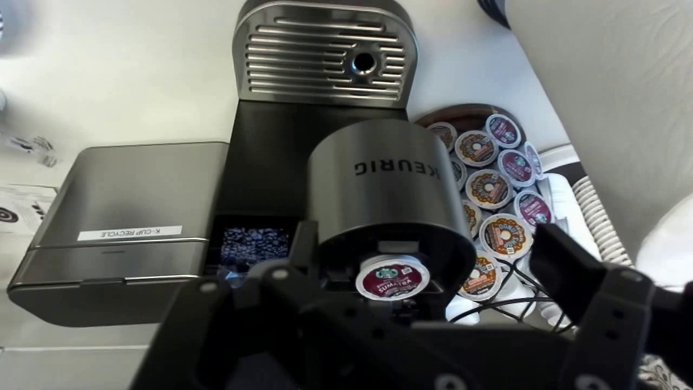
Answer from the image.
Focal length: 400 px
**Question:** Need depth of the spot at (87, 150) from the camera.
**Answer:** 55.6 cm

**Question:** Need depth of the spot at (442, 22) from the camera.
**Answer:** 44.3 cm

**Question:** Need depth of the spot at (548, 161) from the camera.
**Answer:** 60.0 cm

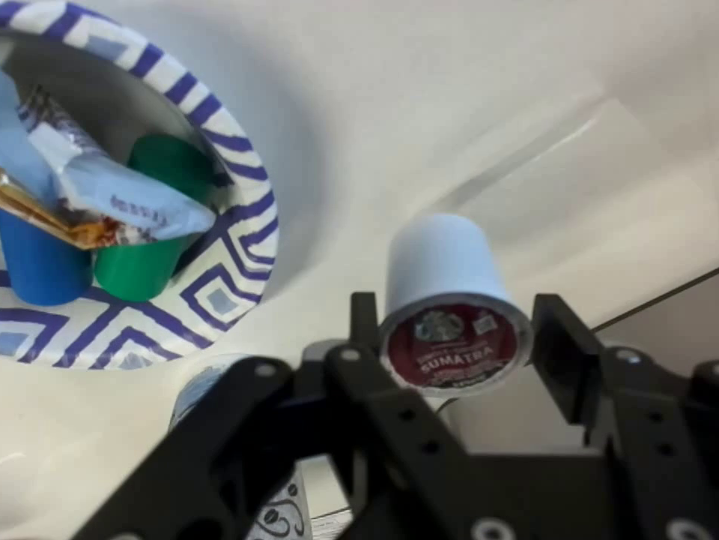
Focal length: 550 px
**Question:** Need depth of the spot at (282, 343) from the camera.
**Answer:** 28.7 cm

**Question:** Need depth of the spot at (35, 43) from the camera.
**Answer:** 16.9 cm

**Question:** Need depth of the spot at (36, 44) from the camera.
**Answer:** 16.9 cm

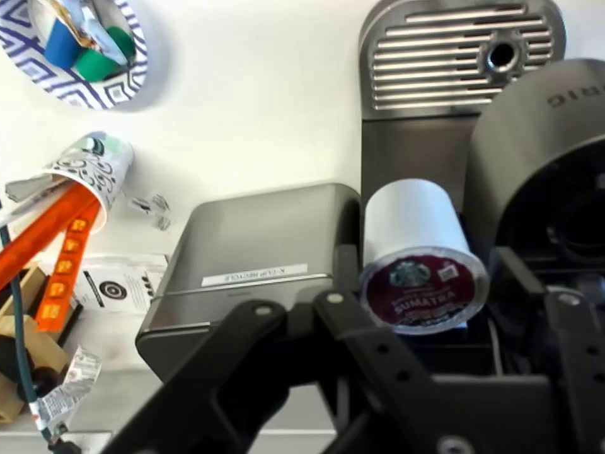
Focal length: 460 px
**Question:** Need depth of the spot at (505, 113) from the camera.
**Answer:** 27.5 cm

**Question:** Need depth of the spot at (17, 141) from the camera.
**Answer:** 61.0 cm

**Question:** Need depth of the spot at (92, 64) from the camera.
**Answer:** 50.3 cm

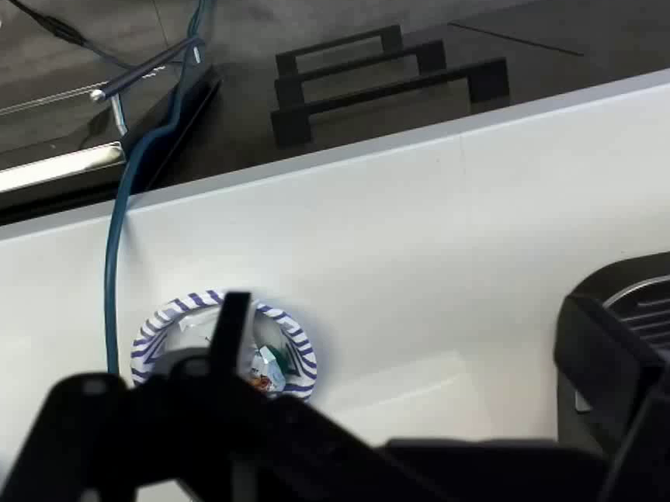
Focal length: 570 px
**Question:** Need depth of the spot at (114, 119) from the camera.
**Answer:** 55.8 cm

**Question:** Need depth of the spot at (242, 470) from the camera.
**Answer:** 9.4 cm

**Question:** Need depth of the spot at (328, 370) from the camera.
**Answer:** 50.7 cm

